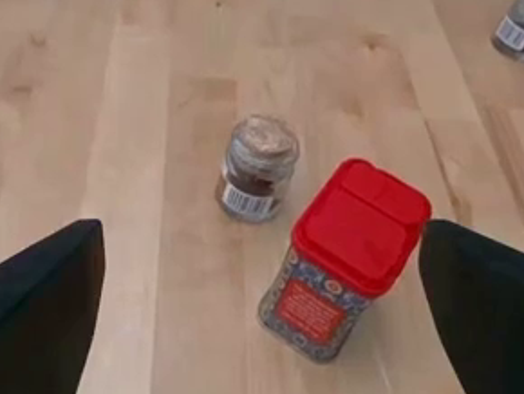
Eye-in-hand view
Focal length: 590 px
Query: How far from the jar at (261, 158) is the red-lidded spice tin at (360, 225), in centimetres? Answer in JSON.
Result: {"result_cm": 7.3}
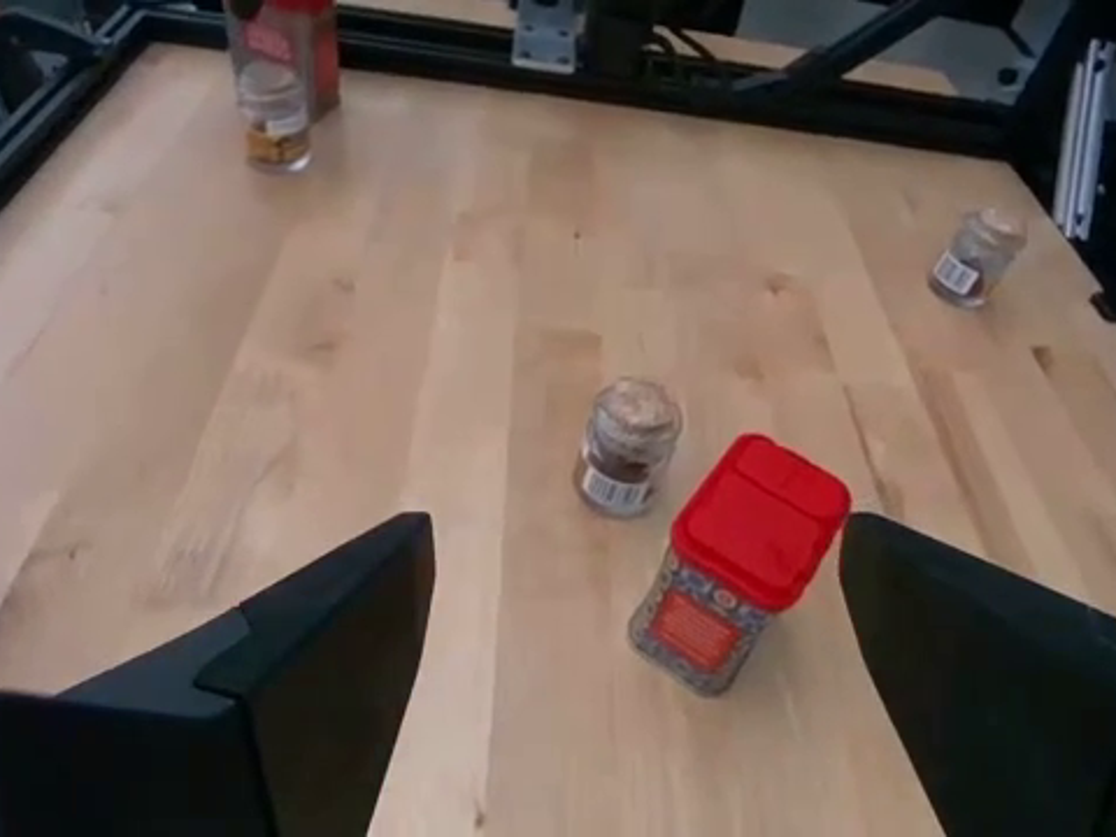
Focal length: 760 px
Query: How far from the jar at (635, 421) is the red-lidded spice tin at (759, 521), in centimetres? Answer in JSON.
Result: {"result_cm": 7.5}
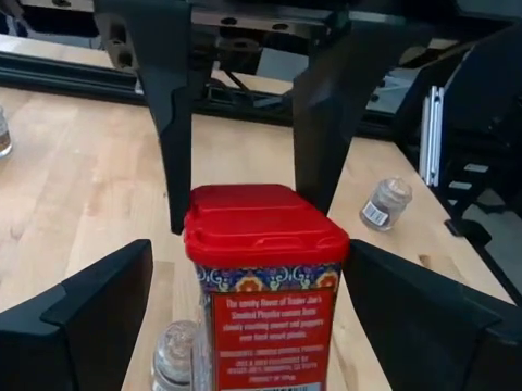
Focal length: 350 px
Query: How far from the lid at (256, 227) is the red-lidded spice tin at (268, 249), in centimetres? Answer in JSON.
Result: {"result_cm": 1.0}
